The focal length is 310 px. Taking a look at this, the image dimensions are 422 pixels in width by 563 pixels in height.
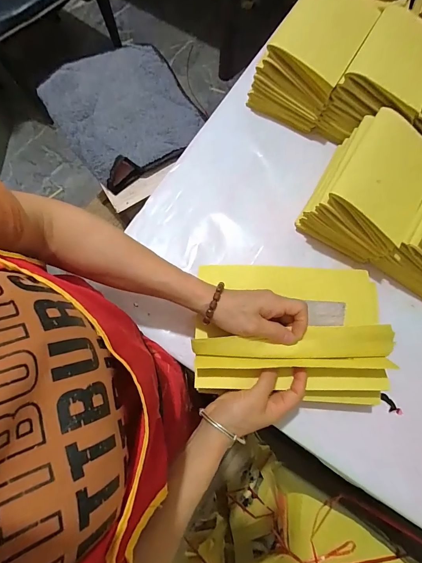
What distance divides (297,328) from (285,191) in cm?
26.4

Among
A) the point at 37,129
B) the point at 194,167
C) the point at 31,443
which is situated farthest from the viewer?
the point at 37,129

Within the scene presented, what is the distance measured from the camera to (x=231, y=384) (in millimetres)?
369

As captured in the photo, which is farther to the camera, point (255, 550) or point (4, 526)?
point (255, 550)

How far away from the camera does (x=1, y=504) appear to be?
0.460 feet

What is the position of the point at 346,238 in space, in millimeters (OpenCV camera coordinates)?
(190, -60, 434)

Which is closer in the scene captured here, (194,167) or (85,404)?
(85,404)

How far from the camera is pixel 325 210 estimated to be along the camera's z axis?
16.15 inches

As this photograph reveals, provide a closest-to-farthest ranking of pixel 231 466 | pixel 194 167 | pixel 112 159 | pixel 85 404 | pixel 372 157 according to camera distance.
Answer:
pixel 85 404
pixel 372 157
pixel 194 167
pixel 112 159
pixel 231 466

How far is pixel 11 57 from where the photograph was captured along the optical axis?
5.034 ft

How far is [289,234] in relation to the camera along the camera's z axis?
1.619 feet

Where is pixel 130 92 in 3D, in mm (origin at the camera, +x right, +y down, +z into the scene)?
(-194, -458, 765)

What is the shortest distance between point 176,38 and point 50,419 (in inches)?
87.32

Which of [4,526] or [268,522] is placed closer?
[4,526]

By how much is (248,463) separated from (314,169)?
1018 mm

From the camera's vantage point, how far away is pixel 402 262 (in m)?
0.417

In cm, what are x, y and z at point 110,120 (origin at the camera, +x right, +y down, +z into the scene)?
(-23.9, -38.4, 75.6)

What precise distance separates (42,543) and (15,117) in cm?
225.4

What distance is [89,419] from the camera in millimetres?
174

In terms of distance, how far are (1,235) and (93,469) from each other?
0.626ft

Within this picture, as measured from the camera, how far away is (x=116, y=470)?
0.178 meters

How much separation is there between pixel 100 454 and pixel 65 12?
2353mm

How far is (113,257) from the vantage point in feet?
1.094
